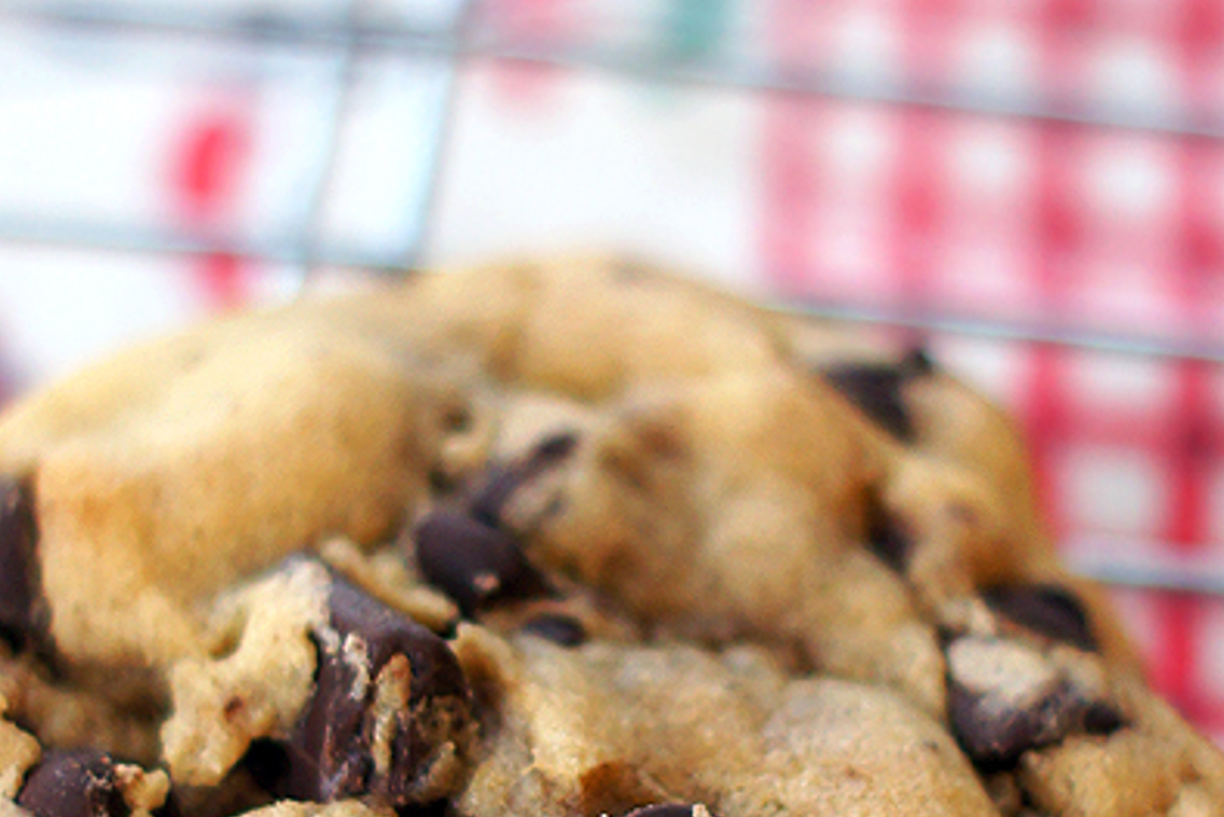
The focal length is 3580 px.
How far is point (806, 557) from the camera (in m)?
0.22
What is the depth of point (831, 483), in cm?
22.2
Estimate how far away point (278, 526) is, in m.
0.21
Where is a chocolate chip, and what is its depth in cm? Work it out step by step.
Pixel: (377, 709)
Edges: (371, 803), (383, 601)
Size in the image = sqrt((383 - 371)^2 + (803 - 601)^2) = 202 px
Real size: about 1.1 cm
Depth = focal length * real size / size in the image = 3580 * 1.1 / 202 = 19.5 cm
